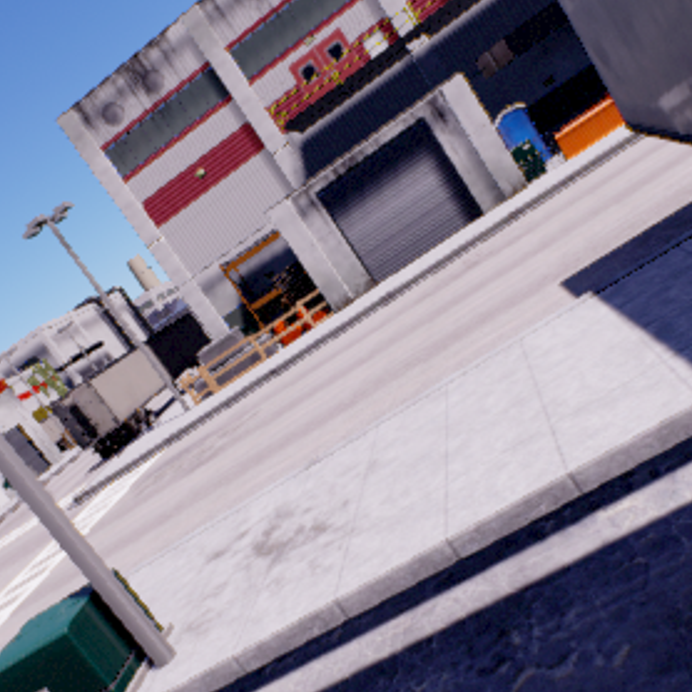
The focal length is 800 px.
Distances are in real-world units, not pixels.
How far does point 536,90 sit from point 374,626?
34144 mm

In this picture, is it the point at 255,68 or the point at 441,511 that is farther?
the point at 255,68

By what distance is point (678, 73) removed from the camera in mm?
8845

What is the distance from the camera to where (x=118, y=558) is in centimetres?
1687

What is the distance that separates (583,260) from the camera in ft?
49.8

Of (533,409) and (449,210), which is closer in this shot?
(533,409)

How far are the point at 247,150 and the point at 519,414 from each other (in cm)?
3307

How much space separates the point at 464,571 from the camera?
7509 millimetres

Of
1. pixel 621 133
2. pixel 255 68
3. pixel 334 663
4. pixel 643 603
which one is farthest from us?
pixel 255 68

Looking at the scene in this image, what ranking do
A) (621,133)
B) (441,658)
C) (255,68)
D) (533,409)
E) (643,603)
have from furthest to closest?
(255,68) > (621,133) > (533,409) > (441,658) > (643,603)

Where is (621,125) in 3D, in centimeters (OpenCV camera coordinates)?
(1006, -799, 2966)

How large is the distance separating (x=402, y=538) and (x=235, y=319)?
114 ft

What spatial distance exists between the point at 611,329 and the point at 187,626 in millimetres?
6214

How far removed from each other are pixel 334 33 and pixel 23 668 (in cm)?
3467

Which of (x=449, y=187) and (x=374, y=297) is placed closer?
(x=374, y=297)

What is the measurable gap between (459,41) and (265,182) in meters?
11.2

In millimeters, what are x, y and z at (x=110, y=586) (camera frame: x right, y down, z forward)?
(-2542, 2607, 8469)

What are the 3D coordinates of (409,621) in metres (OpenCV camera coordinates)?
(0.60, 2.59, 7.33)

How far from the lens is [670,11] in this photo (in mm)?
7988

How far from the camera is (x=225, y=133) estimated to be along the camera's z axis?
130ft

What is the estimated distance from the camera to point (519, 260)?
19.4m

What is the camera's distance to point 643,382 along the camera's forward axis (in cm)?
766

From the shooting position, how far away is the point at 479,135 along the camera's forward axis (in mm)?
30308
